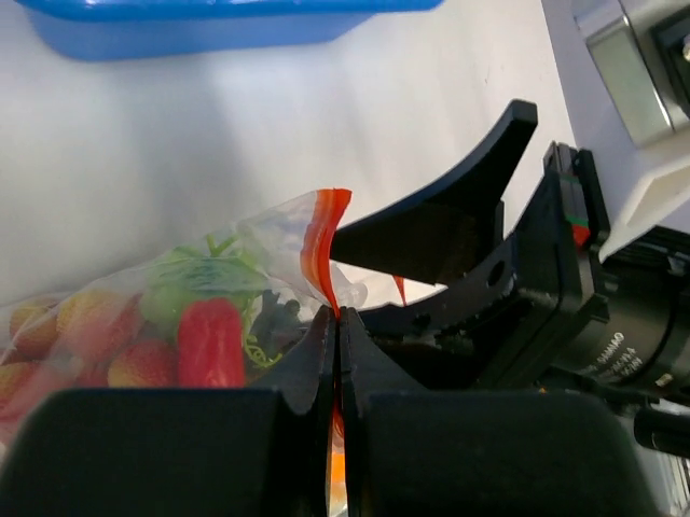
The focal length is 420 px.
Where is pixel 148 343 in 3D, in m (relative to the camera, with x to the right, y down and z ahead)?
(-0.105, 0.043, 0.222)

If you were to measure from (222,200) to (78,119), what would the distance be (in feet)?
0.37

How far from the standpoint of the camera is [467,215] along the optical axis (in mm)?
198

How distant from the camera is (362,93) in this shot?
1.392 ft

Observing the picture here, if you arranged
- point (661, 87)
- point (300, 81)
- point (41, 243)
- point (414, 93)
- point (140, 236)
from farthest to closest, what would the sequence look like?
point (414, 93) > point (300, 81) > point (140, 236) > point (41, 243) > point (661, 87)

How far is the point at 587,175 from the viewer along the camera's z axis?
138mm

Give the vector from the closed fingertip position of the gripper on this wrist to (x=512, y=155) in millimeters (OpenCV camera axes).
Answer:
(71, -64, 24)

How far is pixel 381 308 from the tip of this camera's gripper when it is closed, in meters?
0.02

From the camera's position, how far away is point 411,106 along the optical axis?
0.46 meters

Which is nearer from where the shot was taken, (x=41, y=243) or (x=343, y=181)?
(x=41, y=243)

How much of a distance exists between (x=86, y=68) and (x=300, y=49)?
0.590 feet

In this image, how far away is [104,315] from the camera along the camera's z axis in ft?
0.76

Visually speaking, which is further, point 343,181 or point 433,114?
point 433,114

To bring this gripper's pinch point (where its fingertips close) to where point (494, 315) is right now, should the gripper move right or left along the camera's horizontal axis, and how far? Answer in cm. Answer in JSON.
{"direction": "right", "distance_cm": 4.2}

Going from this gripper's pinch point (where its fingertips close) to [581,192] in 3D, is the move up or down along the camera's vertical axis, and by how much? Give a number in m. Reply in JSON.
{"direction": "up", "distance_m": 0.042}

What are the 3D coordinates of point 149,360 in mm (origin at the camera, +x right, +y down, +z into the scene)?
(-102, 51, 216)

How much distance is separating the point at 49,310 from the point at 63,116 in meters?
0.14

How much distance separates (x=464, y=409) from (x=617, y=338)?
0.14 m

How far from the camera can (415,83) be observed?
46.5 centimetres

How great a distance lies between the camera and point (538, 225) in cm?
13.3

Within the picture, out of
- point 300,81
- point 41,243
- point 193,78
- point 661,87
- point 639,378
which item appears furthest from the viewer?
point 300,81

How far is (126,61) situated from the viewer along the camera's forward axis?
12.12 inches

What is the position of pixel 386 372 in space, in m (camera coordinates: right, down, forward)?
(0.008, 0.023, 0.088)

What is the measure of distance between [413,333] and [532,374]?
0.04 m

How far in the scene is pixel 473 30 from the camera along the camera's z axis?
52.6cm

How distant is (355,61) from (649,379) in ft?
1.24

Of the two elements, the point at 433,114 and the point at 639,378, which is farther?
the point at 433,114
